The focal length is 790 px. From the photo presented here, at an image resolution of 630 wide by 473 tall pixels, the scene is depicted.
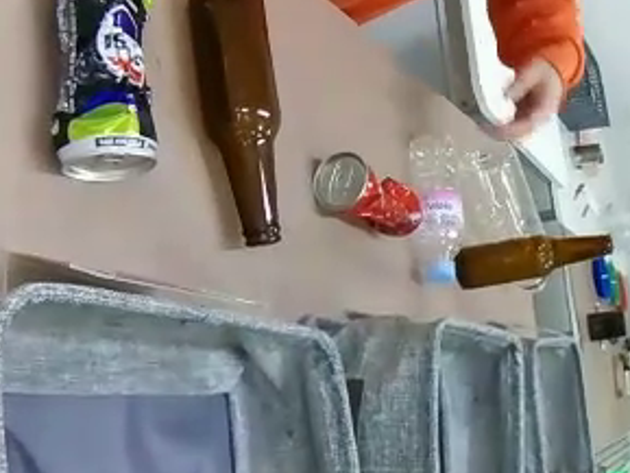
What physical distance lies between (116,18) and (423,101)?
0.587 meters

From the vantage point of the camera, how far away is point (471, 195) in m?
1.068

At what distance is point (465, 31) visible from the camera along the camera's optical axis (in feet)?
4.244

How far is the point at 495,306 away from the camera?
107.9 centimetres

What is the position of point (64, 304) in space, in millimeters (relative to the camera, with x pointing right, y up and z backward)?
(-109, -27, -330)

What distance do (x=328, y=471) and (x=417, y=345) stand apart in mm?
119

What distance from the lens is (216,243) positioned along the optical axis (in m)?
0.549

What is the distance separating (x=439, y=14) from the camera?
1369 millimetres

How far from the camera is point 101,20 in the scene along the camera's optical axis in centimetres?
42.4

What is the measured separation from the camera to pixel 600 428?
2164 millimetres

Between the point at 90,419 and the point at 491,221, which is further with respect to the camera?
the point at 491,221

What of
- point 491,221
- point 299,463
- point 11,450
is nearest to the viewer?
point 11,450

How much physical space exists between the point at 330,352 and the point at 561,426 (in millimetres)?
725

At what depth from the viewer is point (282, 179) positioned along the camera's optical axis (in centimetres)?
64.0

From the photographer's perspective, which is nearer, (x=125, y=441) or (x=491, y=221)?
(x=125, y=441)

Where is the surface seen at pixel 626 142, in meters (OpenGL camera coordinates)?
(1.515, 0.481, -3.648)

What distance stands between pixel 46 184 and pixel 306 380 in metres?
0.212

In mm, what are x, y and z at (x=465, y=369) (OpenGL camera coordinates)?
(157, -140, -812)

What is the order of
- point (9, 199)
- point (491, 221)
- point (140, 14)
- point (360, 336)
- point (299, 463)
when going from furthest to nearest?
1. point (491, 221)
2. point (360, 336)
3. point (299, 463)
4. point (140, 14)
5. point (9, 199)

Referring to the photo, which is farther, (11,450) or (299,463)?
(299,463)

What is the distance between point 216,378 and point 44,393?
141 mm

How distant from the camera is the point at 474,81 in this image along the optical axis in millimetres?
1269

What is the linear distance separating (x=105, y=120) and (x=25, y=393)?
0.486ft
